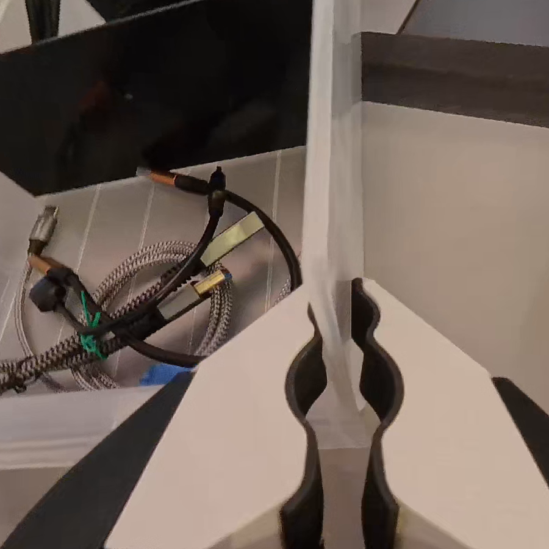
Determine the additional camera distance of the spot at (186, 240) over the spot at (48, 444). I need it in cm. 8.3
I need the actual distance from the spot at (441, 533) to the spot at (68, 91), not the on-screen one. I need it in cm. 23.7
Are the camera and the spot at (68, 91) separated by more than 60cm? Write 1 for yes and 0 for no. 0
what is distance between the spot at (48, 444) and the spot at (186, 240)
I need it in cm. 11.2
